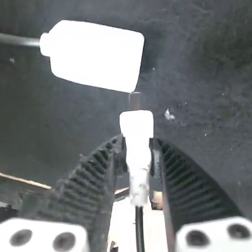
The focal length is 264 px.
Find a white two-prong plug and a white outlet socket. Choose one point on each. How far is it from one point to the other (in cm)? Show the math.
White two-prong plug: pixel (136, 131), depth ~ 12.9 cm
White outlet socket: pixel (94, 55), depth ~ 13.9 cm
Difference across the image ~ 4.5 cm
Depth difference = 13.9 - 12.9 = 1.0 cm
Straight-line distance = sqrt(difference across the image**2 + depth difference**2) = sqrt(4.5**2 + 1.0**2) = 4.6 cm
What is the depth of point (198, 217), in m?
0.083
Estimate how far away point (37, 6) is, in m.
0.144
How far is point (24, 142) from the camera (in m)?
0.214
